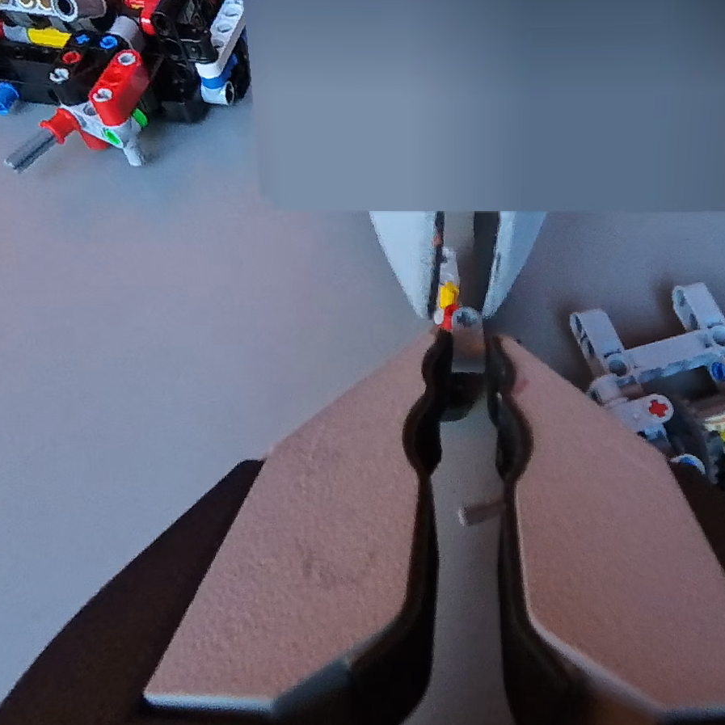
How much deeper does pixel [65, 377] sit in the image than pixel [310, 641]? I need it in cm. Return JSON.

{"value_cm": 12.0}

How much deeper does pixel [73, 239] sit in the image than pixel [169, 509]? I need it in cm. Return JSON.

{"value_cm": 4.2}

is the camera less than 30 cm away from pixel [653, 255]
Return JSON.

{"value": true}

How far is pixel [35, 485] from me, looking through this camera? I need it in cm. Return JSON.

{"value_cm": 17.6}

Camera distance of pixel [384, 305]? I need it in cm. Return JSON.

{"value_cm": 19.5}

